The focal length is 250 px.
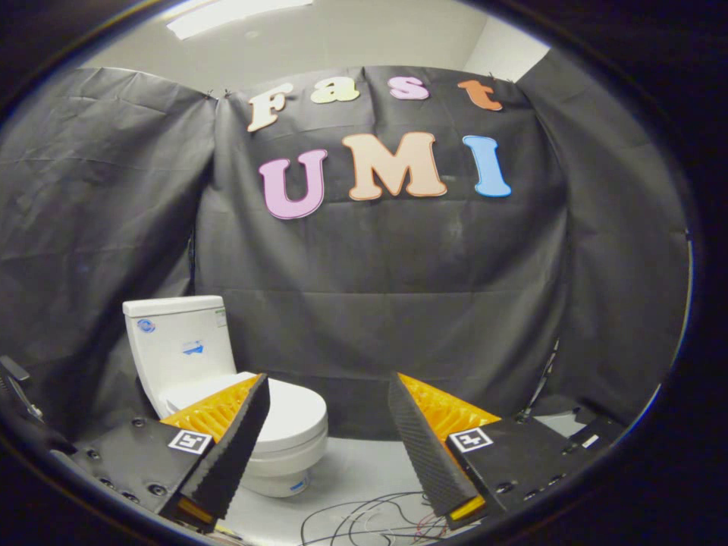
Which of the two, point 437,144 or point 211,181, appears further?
point 211,181

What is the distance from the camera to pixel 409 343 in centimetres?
86.9

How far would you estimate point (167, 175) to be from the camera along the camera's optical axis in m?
0.70

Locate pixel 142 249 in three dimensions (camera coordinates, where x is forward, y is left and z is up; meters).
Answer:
(0.640, 0.805, 0.115)

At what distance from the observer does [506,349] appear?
2.676ft

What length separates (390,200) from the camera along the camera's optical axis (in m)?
0.83

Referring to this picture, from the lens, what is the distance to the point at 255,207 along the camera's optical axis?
906 millimetres

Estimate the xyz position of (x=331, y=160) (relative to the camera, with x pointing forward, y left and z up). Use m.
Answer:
(0.832, 0.108, 0.481)

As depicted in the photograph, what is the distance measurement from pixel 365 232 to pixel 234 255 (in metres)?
0.54

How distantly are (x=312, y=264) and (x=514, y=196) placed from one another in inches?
32.82

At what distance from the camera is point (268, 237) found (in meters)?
0.91

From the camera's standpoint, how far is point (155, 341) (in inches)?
19.82

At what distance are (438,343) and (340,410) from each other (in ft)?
1.72

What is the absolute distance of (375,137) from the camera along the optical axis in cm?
79.9

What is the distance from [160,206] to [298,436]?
3.274 feet

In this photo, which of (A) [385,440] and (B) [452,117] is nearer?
(B) [452,117]

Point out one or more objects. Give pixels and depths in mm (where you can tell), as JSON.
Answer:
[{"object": "pale floor", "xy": [352, 470]}, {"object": "white ceramic toilet", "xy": [200, 379], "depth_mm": 640}, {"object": "black cloth wall", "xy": [374, 288], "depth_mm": 875}, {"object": "tall white rectangular tank", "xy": [177, 341], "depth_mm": 583}]

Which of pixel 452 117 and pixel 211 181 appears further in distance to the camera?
pixel 211 181
